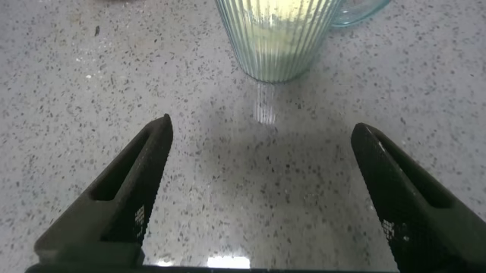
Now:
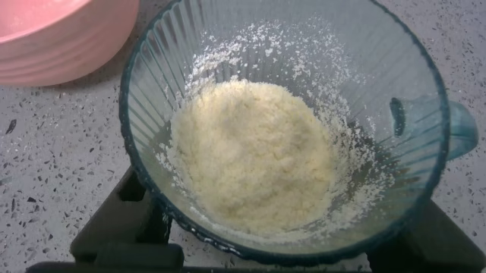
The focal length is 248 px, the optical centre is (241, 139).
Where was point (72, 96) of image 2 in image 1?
[133, 4]
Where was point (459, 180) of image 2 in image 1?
[448, 34]
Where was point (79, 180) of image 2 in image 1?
[151, 61]
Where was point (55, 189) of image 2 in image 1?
[136, 69]
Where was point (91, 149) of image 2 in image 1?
[155, 40]
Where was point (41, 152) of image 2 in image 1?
[121, 45]
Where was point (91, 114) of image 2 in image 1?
[150, 16]
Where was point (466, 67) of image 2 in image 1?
out of view
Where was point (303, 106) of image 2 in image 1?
out of view
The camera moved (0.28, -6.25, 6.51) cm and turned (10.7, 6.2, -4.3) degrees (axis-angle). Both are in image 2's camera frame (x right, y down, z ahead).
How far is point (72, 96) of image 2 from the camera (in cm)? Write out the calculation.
Match in image 1: (133, 4)
Lens distortion: small
Without the rotation = (133, 4) rotated by (-10.7, -6.2, 4.3) degrees = (119, 46)
Parallax in y = 46 − 96 = -50 px
Pixels from centre = 46 − 139 = -93 px
Depth = (focal length × move down − pixels from centre × move ahead) ÷ parallax = (248 × (-6.25) − (-93) × 6.51) ÷ (-50) = (-1550 − (-605.43)) ÷ (-50) = -944.57 ÷ (-50) = 18.9 cm
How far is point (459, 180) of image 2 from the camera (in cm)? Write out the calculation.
Match in image 1: (448, 34)
Lens distortion: small
Without the rotation = (448, 34) rotated by (-10.7, -6.2, 4.3) degrees = (402, 104)
Parallax in y = 104 − 180 = -76 px
Pixels from centre = 104 − 139 = -35 px
Depth = (focal length × move down − pixels from centre × move ahead) ÷ parallax = (248 × (-6.25) − (-35) × 6.51) ÷ (-76) = (-1550 − (-227.85)) ÷ (-76) = -1322.15 ÷ (-76) = 17.4 cm
